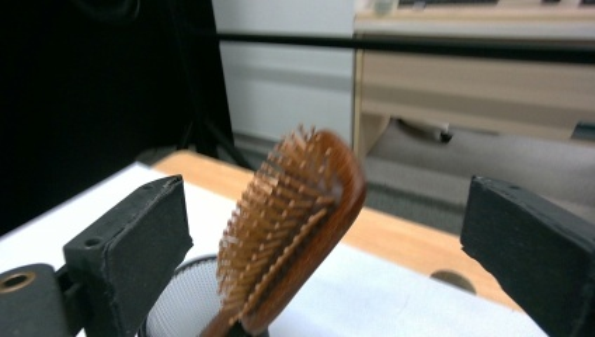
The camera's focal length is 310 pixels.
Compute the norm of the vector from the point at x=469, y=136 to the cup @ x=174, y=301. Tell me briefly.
196.2 centimetres

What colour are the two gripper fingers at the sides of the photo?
The gripper fingers are black.

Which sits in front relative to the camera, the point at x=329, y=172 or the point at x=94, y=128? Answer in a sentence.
The point at x=329, y=172 is in front.

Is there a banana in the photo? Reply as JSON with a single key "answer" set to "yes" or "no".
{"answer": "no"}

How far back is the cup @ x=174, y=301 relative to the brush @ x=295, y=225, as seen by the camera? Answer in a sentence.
The cup @ x=174, y=301 is farther by 7.6 centimetres.

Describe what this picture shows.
A wooden hairbrush stands bristles-up in a round container on a white surface, between the two fingers of a gripper, with shelves or furniture in the background.

